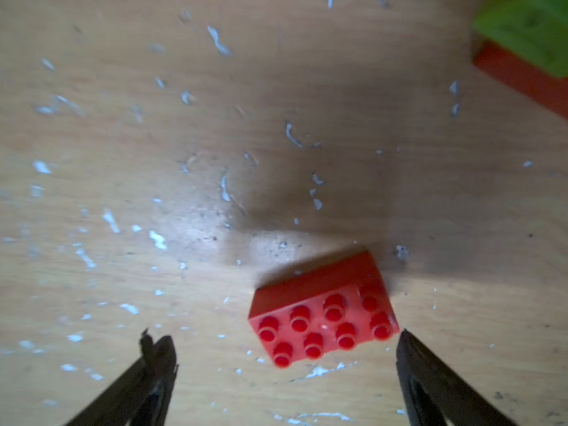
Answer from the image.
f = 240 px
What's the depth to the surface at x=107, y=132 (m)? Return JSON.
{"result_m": 0.10}
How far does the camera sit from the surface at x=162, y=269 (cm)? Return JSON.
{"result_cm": 13}
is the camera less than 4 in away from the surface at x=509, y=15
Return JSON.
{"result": true}
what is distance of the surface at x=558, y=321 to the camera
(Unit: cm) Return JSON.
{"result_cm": 12}
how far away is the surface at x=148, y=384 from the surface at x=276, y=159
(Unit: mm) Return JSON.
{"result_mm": 90}
